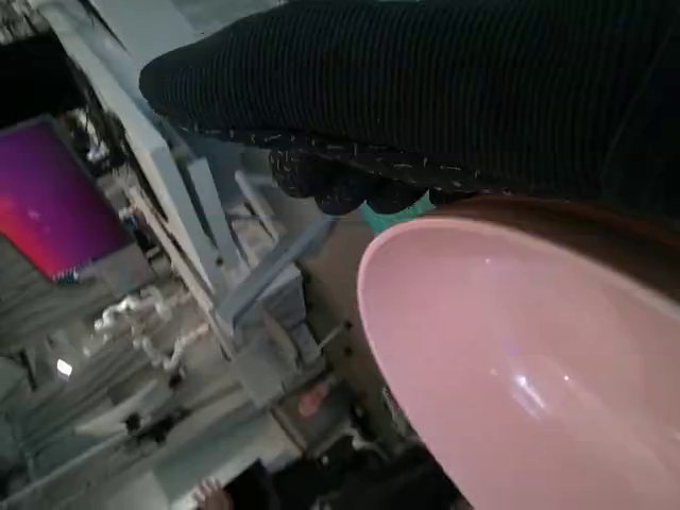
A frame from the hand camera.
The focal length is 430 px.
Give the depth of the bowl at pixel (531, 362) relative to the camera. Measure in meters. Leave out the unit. 0.159
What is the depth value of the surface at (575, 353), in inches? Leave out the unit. 5.8
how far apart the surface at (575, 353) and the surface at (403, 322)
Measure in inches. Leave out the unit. 2.4
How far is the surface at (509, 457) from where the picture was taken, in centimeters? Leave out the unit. 16.1
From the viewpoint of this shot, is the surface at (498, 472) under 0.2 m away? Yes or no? Yes
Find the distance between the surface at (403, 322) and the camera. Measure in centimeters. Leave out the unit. 14.9
